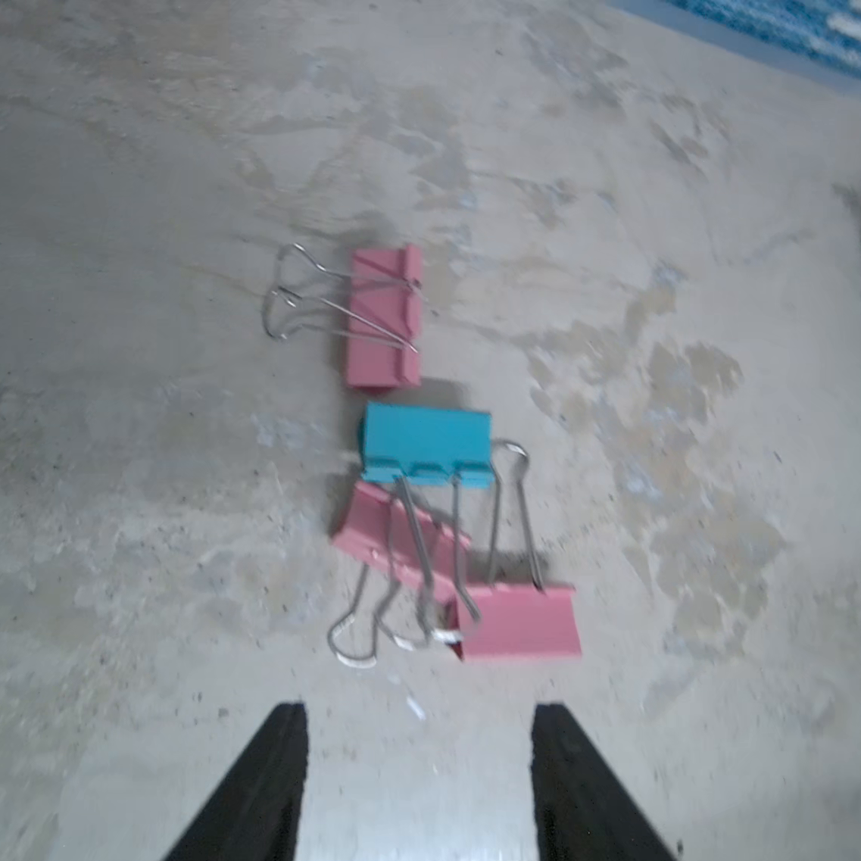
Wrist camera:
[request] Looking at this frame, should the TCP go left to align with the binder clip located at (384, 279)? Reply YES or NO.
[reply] YES.
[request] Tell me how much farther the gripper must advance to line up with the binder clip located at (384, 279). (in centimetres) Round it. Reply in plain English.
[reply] The approach depth from the fingertips to the binder clip located at (384, 279) is about 13cm.
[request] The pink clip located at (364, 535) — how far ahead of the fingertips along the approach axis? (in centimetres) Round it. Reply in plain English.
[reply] Along where the gripper points, the separation between its tips and the pink clip located at (364, 535) is 9cm.
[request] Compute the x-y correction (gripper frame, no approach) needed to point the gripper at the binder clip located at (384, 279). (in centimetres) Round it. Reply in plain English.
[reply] To center the binder clip located at (384, 279) on the tool axis, the gripper moves 1cm left and 5cm up.
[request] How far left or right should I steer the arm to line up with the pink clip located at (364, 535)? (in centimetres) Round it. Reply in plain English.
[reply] With respect to the gripper tips, the lateral displacement of the pink clip located at (364, 535) is 2cm left.
